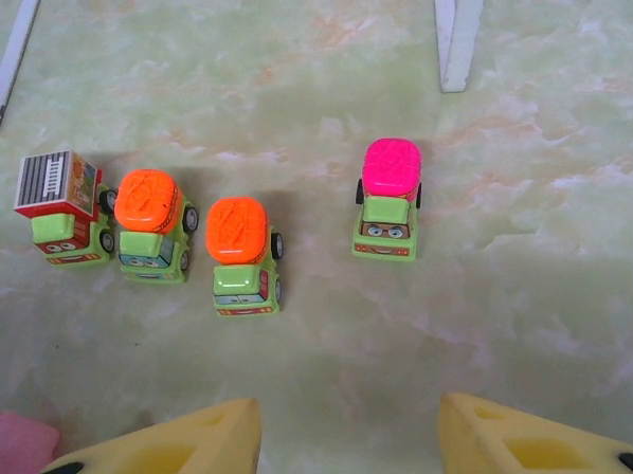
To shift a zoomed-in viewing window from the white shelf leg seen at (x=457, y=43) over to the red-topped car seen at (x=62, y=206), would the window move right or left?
Left
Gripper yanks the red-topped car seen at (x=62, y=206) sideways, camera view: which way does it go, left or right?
Right
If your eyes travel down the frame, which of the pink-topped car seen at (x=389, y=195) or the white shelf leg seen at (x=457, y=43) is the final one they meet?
The pink-topped car
